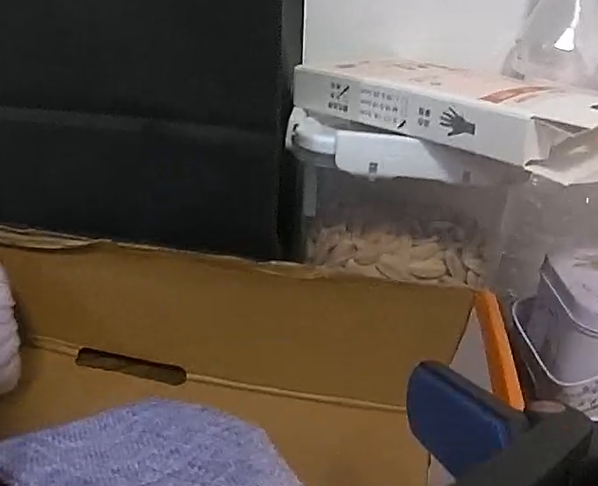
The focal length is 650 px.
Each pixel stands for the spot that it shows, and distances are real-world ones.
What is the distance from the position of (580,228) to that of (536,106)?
0.418 feet

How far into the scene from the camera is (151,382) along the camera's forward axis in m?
0.305

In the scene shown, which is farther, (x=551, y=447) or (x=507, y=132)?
(x=507, y=132)

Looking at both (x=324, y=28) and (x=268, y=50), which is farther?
(x=324, y=28)

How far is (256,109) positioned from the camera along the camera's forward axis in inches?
10.80

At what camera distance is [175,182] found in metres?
0.292

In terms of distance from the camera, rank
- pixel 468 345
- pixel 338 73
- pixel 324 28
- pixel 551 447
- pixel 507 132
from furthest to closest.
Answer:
pixel 324 28
pixel 338 73
pixel 468 345
pixel 507 132
pixel 551 447

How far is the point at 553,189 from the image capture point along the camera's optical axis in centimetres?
34.7

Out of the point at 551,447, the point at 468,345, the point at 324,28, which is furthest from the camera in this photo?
the point at 324,28

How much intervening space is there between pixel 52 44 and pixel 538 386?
296 millimetres

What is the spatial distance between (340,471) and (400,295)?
0.079 meters

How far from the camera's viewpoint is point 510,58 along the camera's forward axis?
366 millimetres

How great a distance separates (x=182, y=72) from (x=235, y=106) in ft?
0.092

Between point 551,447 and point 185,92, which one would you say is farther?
point 185,92

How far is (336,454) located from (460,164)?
0.136 meters

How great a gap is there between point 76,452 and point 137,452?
19mm

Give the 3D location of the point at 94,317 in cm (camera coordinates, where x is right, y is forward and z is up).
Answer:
(-10.0, 30.8, -3.7)

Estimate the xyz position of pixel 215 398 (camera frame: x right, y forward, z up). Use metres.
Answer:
(-0.038, 0.301, -0.074)

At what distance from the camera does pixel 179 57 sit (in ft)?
0.889

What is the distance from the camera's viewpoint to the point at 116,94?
282mm

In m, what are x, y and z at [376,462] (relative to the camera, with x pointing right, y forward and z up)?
(0.035, 0.270, -0.095)

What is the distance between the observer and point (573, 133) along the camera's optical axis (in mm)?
236

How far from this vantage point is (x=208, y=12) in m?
0.261
